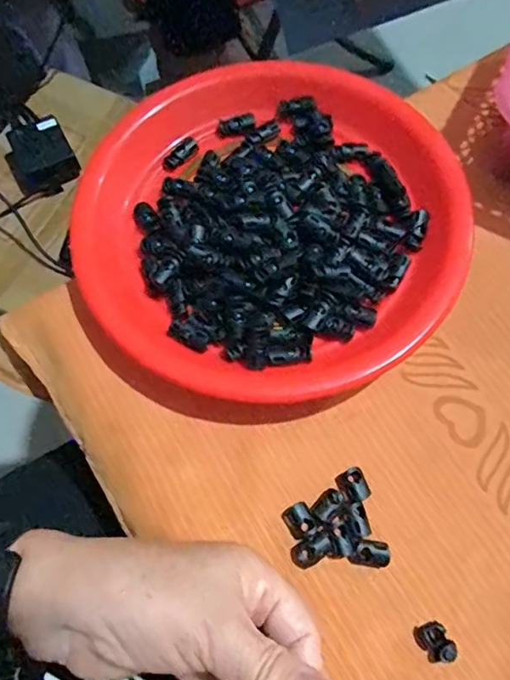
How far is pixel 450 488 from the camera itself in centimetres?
33.5

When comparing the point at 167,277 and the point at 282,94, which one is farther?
the point at 282,94

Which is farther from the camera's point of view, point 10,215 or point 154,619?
point 10,215

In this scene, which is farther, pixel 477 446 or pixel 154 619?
pixel 477 446

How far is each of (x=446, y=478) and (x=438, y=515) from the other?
24 millimetres

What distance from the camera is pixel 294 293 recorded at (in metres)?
0.344

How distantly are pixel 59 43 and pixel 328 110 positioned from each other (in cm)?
82.7

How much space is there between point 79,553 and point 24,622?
34 mm

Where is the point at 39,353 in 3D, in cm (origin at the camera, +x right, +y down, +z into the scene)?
(-14.3, 0.9, 36.5)

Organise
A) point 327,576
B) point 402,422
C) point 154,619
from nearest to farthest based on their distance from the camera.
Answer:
1. point 154,619
2. point 327,576
3. point 402,422

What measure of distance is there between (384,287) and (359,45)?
0.426 metres

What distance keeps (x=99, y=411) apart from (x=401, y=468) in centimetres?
19.1

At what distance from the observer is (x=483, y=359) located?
1.185ft

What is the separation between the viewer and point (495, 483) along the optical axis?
33.5cm

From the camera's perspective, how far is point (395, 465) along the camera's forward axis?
34.1cm

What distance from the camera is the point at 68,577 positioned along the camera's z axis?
22.8cm

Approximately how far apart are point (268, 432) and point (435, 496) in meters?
0.110

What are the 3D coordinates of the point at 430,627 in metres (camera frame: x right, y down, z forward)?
(0.099, 0.162, 0.305)

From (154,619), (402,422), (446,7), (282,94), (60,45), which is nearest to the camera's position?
(154,619)

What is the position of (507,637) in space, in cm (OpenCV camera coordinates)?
(13.9, 16.3, 29.8)

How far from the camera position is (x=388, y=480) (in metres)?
0.339

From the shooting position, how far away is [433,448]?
0.345 metres

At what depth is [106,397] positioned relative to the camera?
0.339 meters
